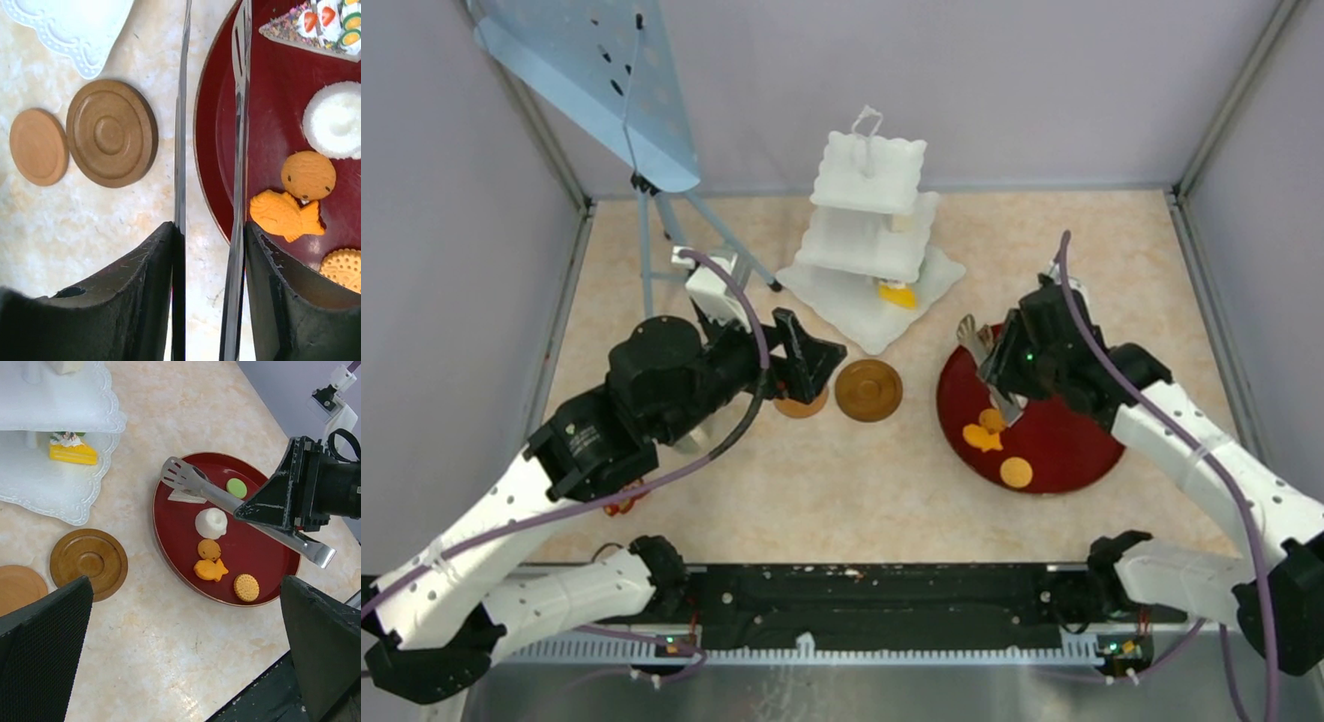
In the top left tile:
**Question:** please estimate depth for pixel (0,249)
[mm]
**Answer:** 491 mm

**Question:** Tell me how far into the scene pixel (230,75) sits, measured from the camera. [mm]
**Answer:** 272 mm

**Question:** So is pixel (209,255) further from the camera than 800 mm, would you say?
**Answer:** No

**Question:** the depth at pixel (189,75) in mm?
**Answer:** 295 mm

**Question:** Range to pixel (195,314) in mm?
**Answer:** 348 mm

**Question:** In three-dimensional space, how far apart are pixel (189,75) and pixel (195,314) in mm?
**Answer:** 245 mm

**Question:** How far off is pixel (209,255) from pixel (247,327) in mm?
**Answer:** 81 mm

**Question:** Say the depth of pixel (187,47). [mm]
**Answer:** 287 mm

